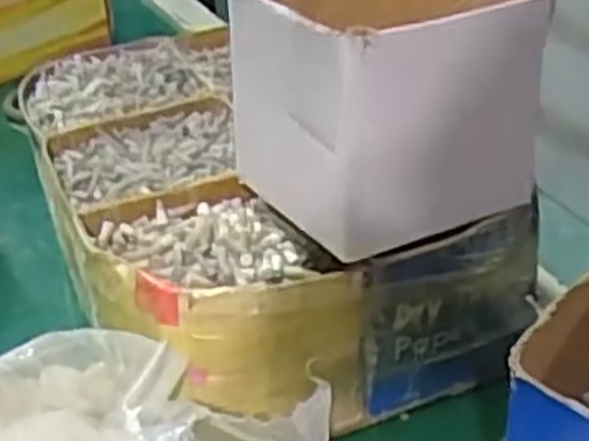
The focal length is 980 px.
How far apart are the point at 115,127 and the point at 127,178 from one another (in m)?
0.072

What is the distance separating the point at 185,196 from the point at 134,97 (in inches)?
6.31

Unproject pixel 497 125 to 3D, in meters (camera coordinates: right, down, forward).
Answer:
(0.110, -0.051, 0.541)

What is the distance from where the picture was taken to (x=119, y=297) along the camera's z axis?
54.3 centimetres

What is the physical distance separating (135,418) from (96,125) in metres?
0.295

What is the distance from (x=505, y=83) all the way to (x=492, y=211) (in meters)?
0.073

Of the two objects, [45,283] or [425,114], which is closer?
[425,114]

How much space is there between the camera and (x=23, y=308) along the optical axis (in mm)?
718

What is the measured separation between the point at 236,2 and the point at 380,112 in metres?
0.109

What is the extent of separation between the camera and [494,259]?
1.841ft

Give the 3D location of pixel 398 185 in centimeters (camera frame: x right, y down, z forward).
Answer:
(5.5, -1.8, 51.9)

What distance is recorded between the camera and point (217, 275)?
1.763 feet

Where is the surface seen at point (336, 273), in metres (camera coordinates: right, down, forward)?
(0.022, 0.028, 0.518)

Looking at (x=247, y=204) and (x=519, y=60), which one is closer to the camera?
(x=519, y=60)

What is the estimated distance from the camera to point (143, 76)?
0.780m

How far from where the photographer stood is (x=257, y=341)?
0.521 m

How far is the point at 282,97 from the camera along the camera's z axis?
0.518m

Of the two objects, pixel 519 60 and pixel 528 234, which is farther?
pixel 528 234

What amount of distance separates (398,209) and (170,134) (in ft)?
0.753

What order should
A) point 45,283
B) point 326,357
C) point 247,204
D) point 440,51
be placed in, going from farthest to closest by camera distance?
point 45,283 > point 247,204 > point 326,357 > point 440,51

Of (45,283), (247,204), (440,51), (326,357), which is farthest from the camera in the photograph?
(45,283)

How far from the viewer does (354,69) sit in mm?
465

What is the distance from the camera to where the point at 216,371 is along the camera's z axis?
0.526 meters
